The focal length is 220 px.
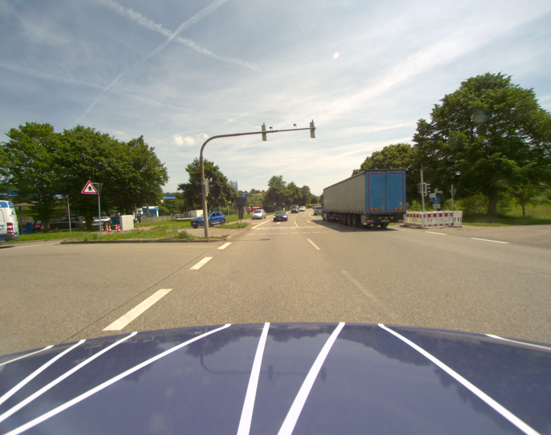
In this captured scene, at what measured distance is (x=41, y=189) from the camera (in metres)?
20.2

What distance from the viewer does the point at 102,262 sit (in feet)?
24.7

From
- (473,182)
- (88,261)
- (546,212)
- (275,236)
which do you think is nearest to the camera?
(88,261)

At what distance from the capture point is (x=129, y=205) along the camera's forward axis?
27.6m

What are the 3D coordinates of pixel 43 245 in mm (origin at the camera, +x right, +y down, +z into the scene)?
(-14881, 1764, 13584)

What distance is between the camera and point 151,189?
95.0 feet

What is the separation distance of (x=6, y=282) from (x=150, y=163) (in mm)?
23427

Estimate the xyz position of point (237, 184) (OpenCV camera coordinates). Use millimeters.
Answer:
(-10693, -9232, 60975)

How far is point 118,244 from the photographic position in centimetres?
1104

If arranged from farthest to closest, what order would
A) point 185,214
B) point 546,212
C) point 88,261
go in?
1. point 185,214
2. point 546,212
3. point 88,261

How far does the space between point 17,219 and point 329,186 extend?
79.6ft

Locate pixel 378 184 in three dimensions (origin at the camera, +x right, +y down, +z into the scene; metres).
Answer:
(6.14, -1.98, 13.51)

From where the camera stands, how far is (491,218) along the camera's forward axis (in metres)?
22.7

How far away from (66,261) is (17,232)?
7.41m

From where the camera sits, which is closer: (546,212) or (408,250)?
(408,250)

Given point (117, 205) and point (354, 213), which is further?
point (117, 205)

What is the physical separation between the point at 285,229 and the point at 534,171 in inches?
791

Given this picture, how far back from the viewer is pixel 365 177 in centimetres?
1463

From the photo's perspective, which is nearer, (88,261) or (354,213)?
(88,261)

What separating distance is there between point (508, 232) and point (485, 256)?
829 centimetres

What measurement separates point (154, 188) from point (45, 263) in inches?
848

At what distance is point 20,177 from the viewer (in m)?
19.3

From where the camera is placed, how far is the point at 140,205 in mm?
27956
